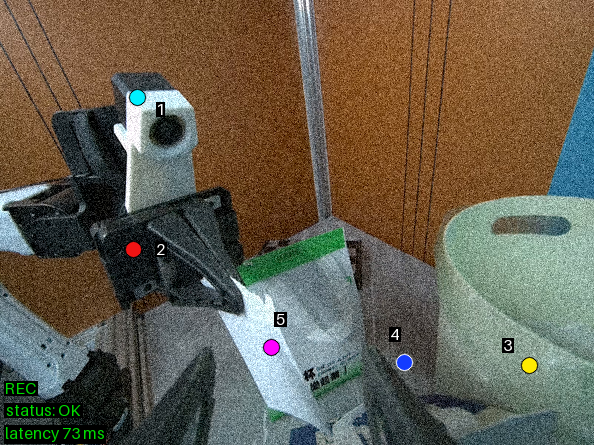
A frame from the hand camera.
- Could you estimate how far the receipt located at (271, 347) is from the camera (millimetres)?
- Depth: 143 millimeters.
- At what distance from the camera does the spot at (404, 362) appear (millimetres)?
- Roughly 489 millimeters from the viewpoint.
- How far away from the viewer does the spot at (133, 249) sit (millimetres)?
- The camera is 164 millimeters from the spot at (133, 249).
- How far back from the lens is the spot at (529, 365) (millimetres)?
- 193 millimeters or so.
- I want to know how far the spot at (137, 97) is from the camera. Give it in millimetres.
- Looks like 131 millimeters.
